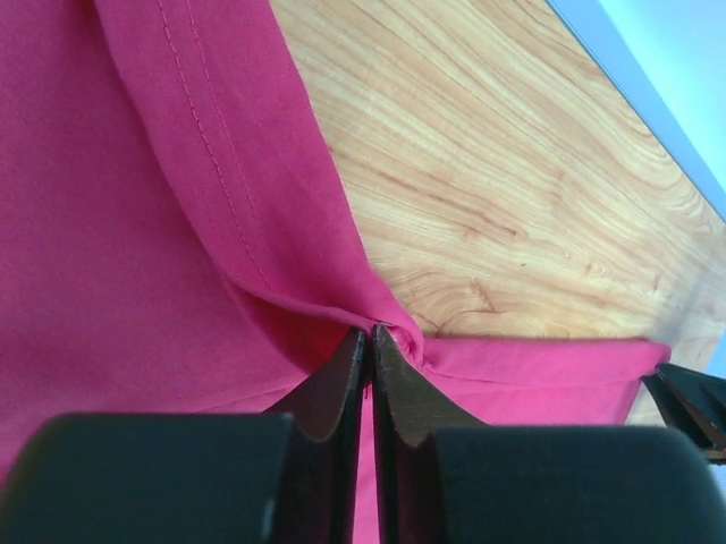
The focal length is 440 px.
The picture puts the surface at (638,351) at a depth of 40.0 centimeters.
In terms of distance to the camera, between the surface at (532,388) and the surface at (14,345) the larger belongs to the surface at (532,388).
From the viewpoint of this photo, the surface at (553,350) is 30.0 centimeters away.
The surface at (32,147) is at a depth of 10.0 centimeters.
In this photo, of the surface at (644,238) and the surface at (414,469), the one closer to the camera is the surface at (414,469).
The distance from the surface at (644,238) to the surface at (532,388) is 15.5 centimeters.
